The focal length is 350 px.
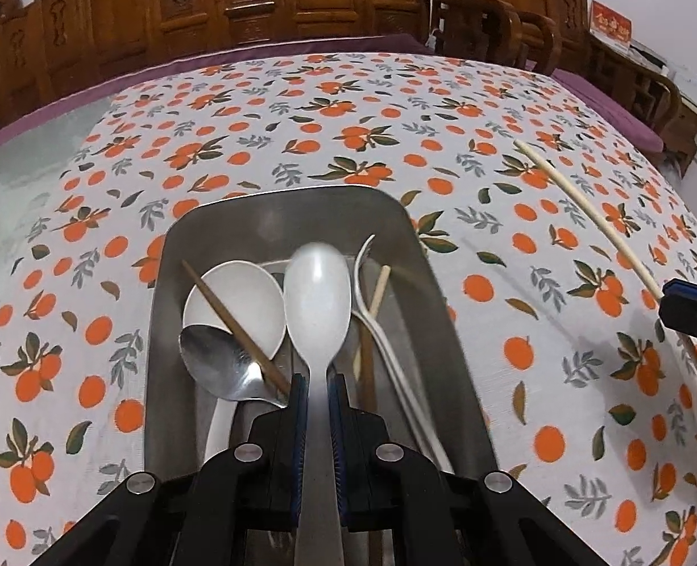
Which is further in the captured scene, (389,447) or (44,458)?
(44,458)

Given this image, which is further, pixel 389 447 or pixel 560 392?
pixel 560 392

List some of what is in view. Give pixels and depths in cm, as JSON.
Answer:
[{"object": "metal tray", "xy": [456, 366], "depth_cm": 13.2}, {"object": "white plastic spoon", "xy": [318, 298], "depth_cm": 16.0}]

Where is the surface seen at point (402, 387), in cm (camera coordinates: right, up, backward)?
(2.7, -5.1, -16.7)

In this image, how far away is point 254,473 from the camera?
0.071 meters

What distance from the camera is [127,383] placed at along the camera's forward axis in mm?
161

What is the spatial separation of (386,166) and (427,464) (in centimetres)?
25.6

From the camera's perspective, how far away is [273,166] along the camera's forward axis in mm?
281

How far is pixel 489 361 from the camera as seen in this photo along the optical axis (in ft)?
0.598

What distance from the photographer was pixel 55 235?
0.228 m

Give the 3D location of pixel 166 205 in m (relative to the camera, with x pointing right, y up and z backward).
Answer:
(-0.145, 0.064, -0.249)

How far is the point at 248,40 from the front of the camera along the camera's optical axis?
0.911 metres

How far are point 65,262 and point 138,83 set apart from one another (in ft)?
2.860

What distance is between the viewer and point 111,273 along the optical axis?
0.677 ft

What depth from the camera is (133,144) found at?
31.6 cm

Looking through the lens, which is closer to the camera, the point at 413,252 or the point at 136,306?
the point at 413,252

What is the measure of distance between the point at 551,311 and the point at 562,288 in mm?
26

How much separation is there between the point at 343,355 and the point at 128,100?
20.34 inches
